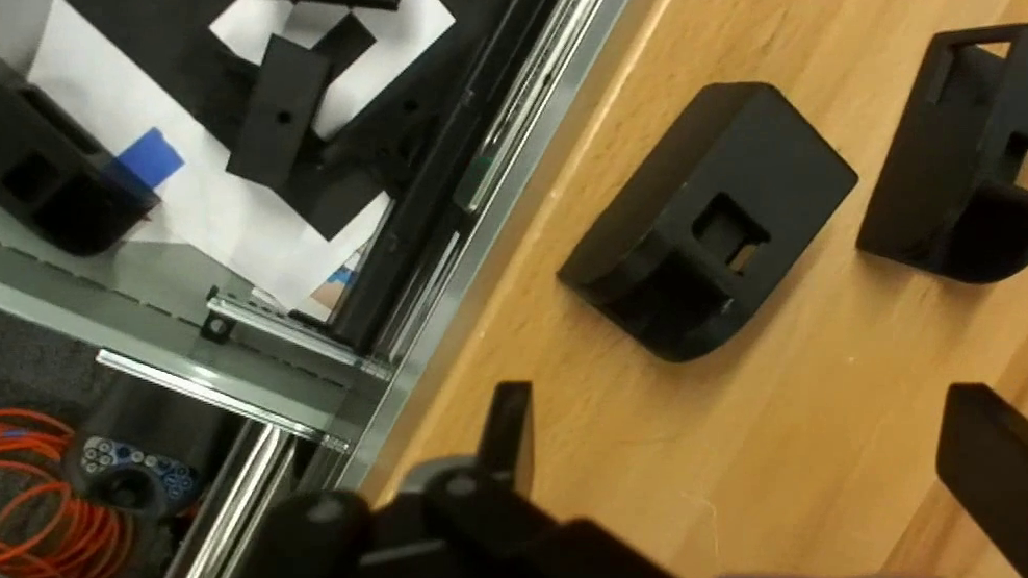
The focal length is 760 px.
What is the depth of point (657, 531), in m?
0.297
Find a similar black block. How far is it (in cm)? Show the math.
Position in the image: (13, 144)
Edge pixels: (8, 211), (81, 129)
Size in the image = sqrt((81 - 8)^2 + (211 - 129)^2) = 110 px
Physical size: about 5.3 cm
Depth = focal length * physical size / size in the image = 760 * 5.3 / 110 = 36.6 cm
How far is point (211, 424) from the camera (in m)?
1.090
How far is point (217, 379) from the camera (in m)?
0.407
